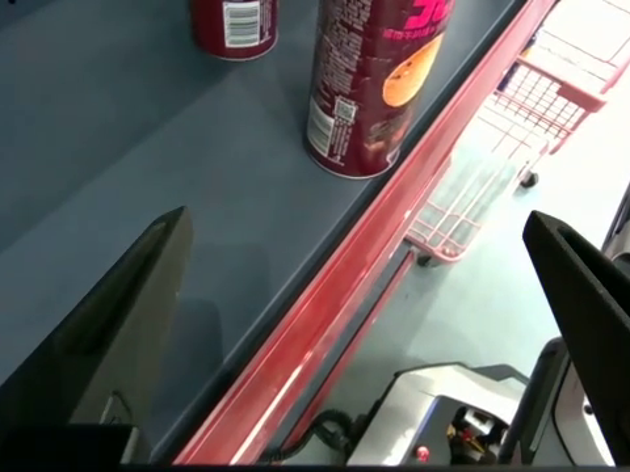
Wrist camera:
Input: Camera distance of the held can seen at (231, 26)?
Output: The held can seen at (231, 26) sits 29.7 centimeters from the camera.
Input: Camera distance of the surface at (88, 171)?
Output: The surface at (88, 171) sits 26.3 centimeters from the camera.
Input: Camera distance of the surface at (502, 193)?
Output: The surface at (502, 193) sits 143.8 centimeters from the camera.
Input: Camera distance of the surface at (575, 290)?
Output: The surface at (575, 290) sits 10.1 centimeters from the camera.
Input: Camera distance of the surface at (103, 75)?
Output: The surface at (103, 75) sits 30.2 centimeters from the camera.
Input: Camera distance of the surface at (446, 264)?
Output: The surface at (446, 264) sits 132.4 centimeters from the camera.
